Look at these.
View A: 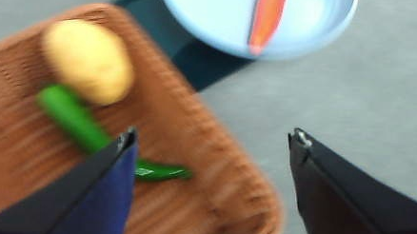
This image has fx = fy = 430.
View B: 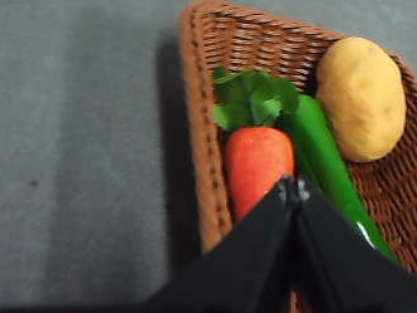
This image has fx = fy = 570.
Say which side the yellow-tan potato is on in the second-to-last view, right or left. left
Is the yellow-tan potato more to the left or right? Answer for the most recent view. right
